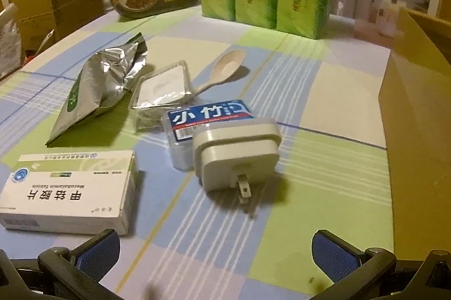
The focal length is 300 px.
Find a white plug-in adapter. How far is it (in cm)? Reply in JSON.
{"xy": [233, 154], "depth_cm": 19.9}
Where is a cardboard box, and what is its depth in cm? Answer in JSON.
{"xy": [79, 191], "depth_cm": 20.9}
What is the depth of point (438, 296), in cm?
5.4
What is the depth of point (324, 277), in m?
0.18
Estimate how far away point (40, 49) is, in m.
1.00
